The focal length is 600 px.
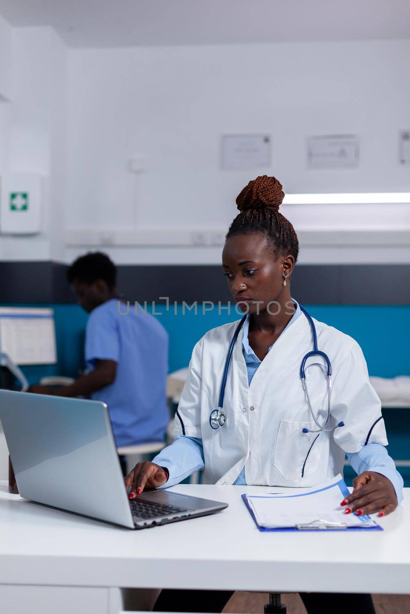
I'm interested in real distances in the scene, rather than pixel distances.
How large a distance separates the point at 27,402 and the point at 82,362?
2.62 metres

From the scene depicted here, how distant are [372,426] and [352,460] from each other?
0.30ft

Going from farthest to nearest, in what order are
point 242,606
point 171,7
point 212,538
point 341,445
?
point 171,7
point 242,606
point 341,445
point 212,538

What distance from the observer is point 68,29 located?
3.36 m

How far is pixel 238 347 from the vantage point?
1.38 m

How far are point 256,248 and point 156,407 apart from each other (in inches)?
56.9

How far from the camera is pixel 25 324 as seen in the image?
10.5ft

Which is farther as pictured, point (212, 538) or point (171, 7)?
point (171, 7)

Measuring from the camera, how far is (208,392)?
1380 mm

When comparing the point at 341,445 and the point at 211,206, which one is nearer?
the point at 341,445

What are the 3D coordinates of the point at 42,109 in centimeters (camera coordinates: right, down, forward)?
(-90, -110, 334)

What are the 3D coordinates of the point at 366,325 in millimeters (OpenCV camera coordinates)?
(879, 99, 3279)

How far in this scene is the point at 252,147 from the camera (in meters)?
3.41

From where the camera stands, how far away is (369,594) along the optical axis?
1.04m

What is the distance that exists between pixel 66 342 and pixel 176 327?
658mm

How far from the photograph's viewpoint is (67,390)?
8.15 ft

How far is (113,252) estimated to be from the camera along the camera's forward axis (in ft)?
11.5

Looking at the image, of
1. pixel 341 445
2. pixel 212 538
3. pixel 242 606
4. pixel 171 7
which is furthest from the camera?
pixel 171 7

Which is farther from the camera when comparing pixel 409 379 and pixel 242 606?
pixel 409 379

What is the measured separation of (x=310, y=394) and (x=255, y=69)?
8.72 ft

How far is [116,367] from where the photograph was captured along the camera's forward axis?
2.58m

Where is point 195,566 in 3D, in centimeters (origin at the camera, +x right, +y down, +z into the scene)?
(-1, 33, 78)

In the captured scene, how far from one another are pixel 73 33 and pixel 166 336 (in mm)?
1901
